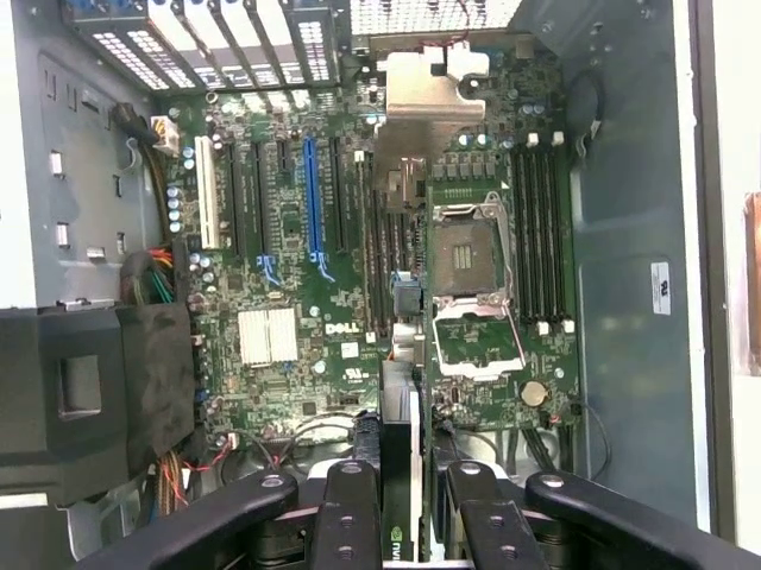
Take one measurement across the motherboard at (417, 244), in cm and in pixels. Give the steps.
Real span ≈ 31.1 cm
Edges: (175, 261), (569, 234)
Span in pixels = sqrt((569 - 175)^2 + (261 - 234)^2) = 395 px
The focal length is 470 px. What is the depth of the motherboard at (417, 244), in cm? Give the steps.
Depth = focal length * real span / span in pixels = 470 * 31.1 / 395 = 37.0 cm
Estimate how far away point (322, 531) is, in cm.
7.9
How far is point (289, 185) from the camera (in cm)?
37.1
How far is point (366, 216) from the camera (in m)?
0.371
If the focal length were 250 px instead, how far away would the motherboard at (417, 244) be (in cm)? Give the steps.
Depth = focal length * real span / span in pixels = 250 * 31.1 / 395 = 19.7 cm
